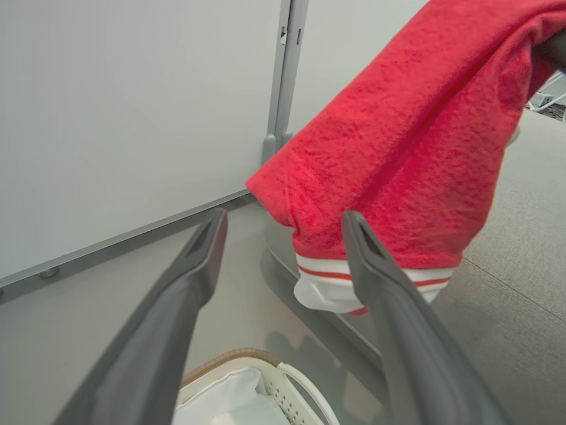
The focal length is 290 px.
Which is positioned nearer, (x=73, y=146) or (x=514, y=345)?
(x=514, y=345)

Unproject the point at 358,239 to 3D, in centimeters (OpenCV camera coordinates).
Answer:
(2.4, 0.8, 9.1)

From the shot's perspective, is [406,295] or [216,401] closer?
[406,295]

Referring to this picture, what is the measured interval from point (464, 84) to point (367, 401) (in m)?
0.545

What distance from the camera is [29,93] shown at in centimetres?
38.7

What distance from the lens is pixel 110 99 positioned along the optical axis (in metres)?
0.468

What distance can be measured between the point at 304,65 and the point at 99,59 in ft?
1.606

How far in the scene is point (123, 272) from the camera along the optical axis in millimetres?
639

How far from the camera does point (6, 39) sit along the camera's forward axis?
0.339 m

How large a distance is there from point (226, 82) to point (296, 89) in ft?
0.750

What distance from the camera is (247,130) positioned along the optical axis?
28.49 inches

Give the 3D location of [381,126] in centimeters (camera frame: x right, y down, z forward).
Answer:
(5.3, -4.6, 15.3)

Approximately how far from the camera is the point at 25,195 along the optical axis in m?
0.453

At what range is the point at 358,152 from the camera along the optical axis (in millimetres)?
159

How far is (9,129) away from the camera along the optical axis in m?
0.393

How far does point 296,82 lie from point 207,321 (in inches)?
24.50

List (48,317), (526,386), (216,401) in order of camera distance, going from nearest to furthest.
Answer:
1. (526,386)
2. (216,401)
3. (48,317)

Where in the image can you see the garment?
(406, 147)
